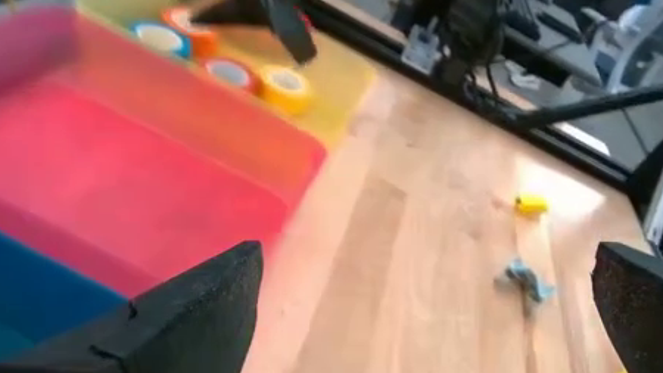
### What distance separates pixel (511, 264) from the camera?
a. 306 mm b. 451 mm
b

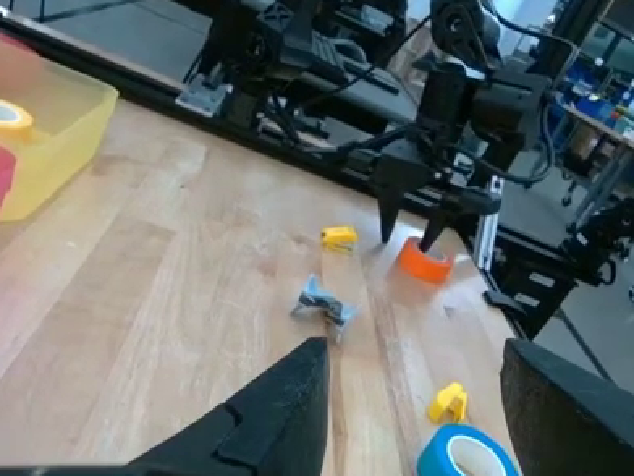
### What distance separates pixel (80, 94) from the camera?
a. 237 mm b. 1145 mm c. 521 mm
c

